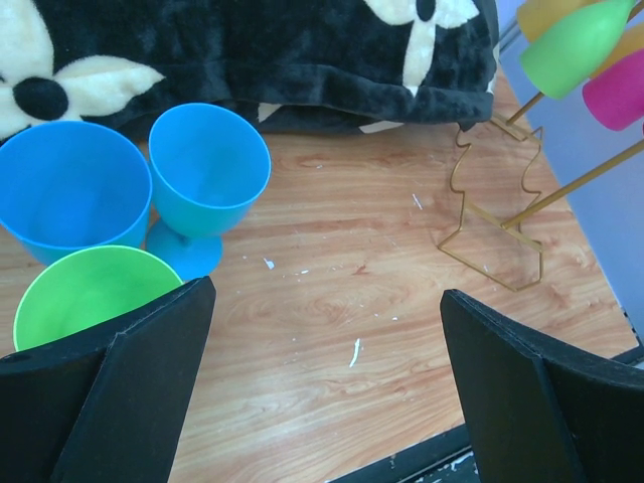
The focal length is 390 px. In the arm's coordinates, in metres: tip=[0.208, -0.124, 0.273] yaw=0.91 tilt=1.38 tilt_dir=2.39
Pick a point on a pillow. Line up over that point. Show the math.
Pillow: at (329, 65)
Spot straight below the gripper: (212, 385)
Gap right in the picture ≈ 0.044 m
Gap up in the picture ≈ 0.284 m
Picture right, in the arm's axes = (cos(yaw), sin(yaw)) = (cos(0.91), sin(0.91)) = (0.614, 0.790)
Picture up, in the arm's axes = (-sin(yaw), cos(yaw)) = (-0.790, 0.614)
Move = gap right × picture right + gap up × picture up = 0.044 × (0.614, 0.790) + 0.284 × (-0.790, 0.614) = (-0.197, 0.209) m
Goal = tip + move = (0.208, -0.124) + (-0.197, 0.209) = (0.011, 0.085) m
Distance to move = √((-0.197)² + 0.209²) = 0.287 m
Lined up to begin with (within 0.02 m)? 0.287 ≥ 0.02, so no
